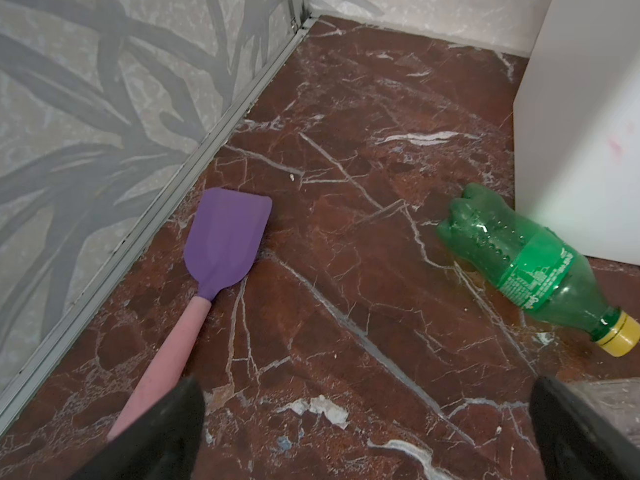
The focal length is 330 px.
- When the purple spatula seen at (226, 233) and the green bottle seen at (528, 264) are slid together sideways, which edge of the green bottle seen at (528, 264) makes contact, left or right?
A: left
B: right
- A
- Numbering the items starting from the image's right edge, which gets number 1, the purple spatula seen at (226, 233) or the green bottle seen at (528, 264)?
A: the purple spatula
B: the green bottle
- B
